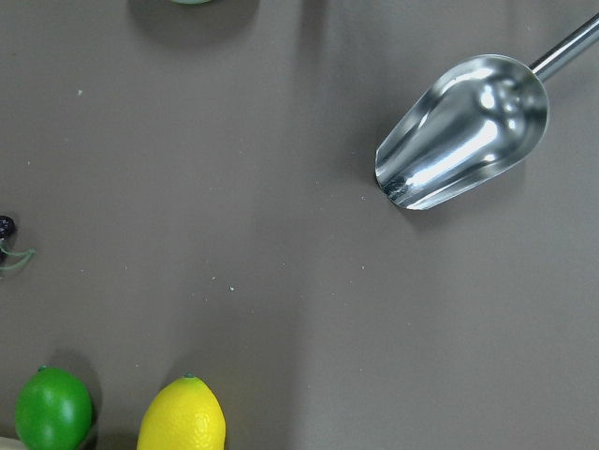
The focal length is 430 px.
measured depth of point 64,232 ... 16 in
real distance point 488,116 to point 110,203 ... 14 in
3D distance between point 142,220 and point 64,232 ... 3 in
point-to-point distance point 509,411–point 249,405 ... 9 in
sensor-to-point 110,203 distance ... 16 in
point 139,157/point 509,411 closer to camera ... point 509,411
